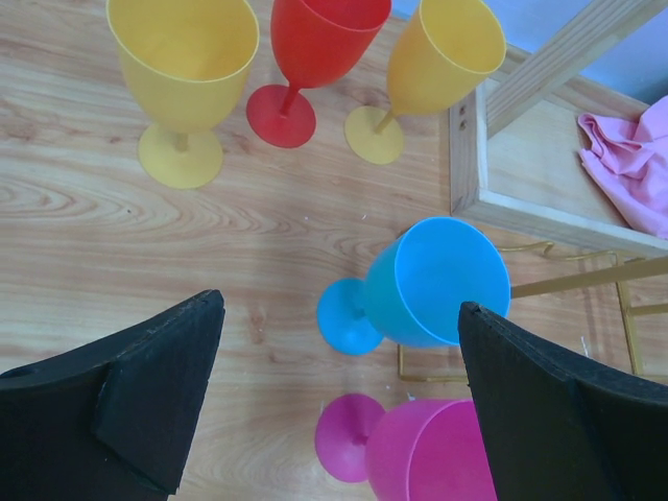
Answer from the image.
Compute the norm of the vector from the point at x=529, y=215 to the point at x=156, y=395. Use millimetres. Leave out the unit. 449
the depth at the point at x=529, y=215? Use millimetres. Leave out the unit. 458
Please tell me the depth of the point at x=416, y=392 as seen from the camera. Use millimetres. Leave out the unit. 402
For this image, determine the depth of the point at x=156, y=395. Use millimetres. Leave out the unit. 98
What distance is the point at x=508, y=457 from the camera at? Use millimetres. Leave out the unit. 103
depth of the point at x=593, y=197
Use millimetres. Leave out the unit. 569
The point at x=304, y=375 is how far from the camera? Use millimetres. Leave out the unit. 367
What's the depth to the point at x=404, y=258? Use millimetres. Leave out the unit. 312
